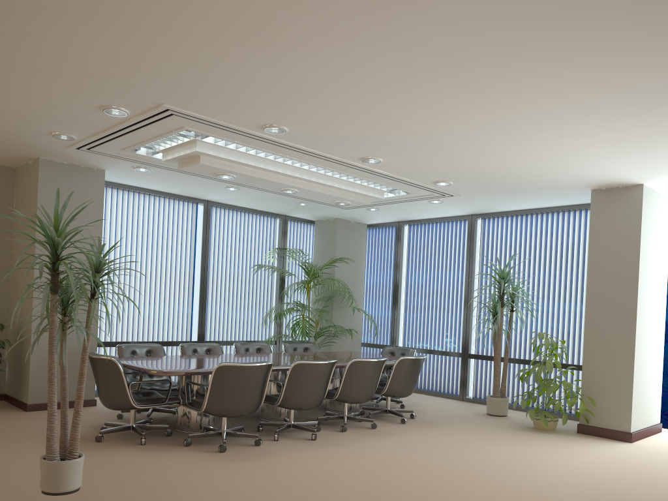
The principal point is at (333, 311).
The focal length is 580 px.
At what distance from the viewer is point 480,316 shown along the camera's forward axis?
9.37m

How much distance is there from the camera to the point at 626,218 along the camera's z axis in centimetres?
686

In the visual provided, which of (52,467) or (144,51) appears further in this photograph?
(144,51)

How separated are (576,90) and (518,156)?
175 cm

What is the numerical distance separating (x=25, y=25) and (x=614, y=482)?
222 inches

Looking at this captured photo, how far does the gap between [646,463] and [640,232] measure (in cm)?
267

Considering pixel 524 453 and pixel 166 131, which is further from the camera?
pixel 524 453

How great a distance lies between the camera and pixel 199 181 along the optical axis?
25.5 feet

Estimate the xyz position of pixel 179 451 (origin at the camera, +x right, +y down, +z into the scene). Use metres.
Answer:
(-1.45, 1.31, 5.40)

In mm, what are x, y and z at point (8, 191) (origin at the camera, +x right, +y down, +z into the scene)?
(-4225, -1562, 7474)

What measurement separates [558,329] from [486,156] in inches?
141

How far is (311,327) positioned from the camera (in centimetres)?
1015

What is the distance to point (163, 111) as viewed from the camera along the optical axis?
495 cm

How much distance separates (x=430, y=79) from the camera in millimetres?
4023

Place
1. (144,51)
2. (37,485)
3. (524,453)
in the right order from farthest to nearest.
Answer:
(524,453), (37,485), (144,51)

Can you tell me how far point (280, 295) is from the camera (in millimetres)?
10349

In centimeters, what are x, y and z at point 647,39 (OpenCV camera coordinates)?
(180, -157, 331)

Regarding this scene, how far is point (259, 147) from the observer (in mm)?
5986

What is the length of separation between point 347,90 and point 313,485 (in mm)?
3053

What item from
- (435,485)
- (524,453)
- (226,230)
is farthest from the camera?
(226,230)

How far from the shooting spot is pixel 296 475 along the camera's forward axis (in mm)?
4791

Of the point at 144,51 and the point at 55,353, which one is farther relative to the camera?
the point at 144,51

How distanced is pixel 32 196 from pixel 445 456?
569 cm
